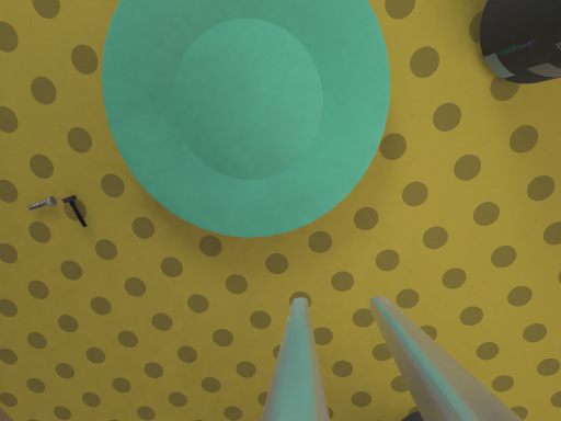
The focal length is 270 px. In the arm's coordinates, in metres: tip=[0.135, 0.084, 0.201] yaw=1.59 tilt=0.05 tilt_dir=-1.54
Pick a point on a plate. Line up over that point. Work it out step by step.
Plate: pixel (247, 106)
Going straight down, the gripper lands at: (317, 223)
Gap right in the image ≈ -0.054 m
Gap up in the image ≈ 0.091 m
Image right, in the arm's axes = (cos(yaw), sin(yaw)) = (cos(1.59), sin(1.59)) = (-0.019, 1.000)
Image up, in the arm's axes = (-sin(yaw), cos(yaw)) = (-1.000, -0.019)
Move = gap right × image right + gap up × image up = -0.054 × (-0.019, 1.000) + 0.091 × (-1.000, -0.019) = (-0.090, -0.056) m
New position = tip + move = (0.135, 0.084) + (-0.090, -0.056) = (0.045, 0.028) m
Distance to move = √((-0.090)² + (-0.056)²) = 0.106 m
Lined up before moving (within 0.02 m)? 0.106 ≥ 0.02, so no
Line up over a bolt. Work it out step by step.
Bolt: pixel (75, 208)
Going straight down, the gripper lands at: (317, 223)
Gap right in the image ≈ -0.201 m
Gap up in the image ≈ 0.014 m
Image right, in the arm's axes = (cos(yaw), sin(yaw)) = (cos(1.59), sin(1.59)) = (-0.019, 1.000)
Image up, in the arm's axes = (-sin(yaw), cos(yaw)) = (-1.000, -0.019)
Move = gap right × image right + gap up × image up = -0.201 × (-0.019, 1.000) + 0.014 × (-1.000, -0.019) = (-0.010, -0.201) m
New position = tip + move = (0.135, 0.084) + (-0.010, -0.201) = (0.125, -0.117) m
Distance to move = √((-0.010)² + (-0.201)²) = 0.201 m
Lined up before moving (within 0.02 m)? 0.201 ≥ 0.02, so no
